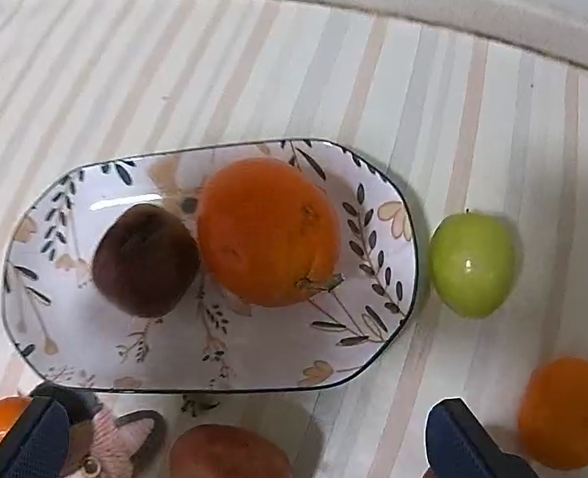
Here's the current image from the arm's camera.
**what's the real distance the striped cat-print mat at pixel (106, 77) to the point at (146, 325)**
Around 22.6 centimetres

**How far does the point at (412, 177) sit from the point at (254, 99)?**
Around 13.2 centimetres

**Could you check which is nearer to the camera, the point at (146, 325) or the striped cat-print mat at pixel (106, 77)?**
The point at (146, 325)

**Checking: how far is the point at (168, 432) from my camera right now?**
Around 28.9 centimetres

